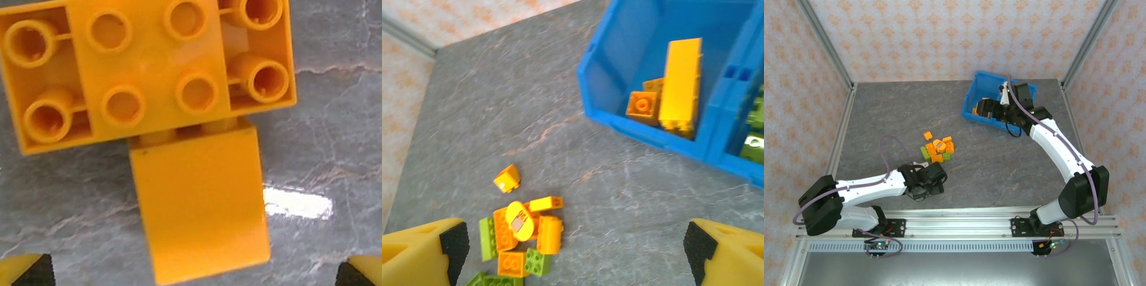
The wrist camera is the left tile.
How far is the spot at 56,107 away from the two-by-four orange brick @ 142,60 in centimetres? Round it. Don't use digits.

two centimetres

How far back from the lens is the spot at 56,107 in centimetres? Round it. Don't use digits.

nine centimetres

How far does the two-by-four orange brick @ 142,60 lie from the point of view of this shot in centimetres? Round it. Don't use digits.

nine centimetres

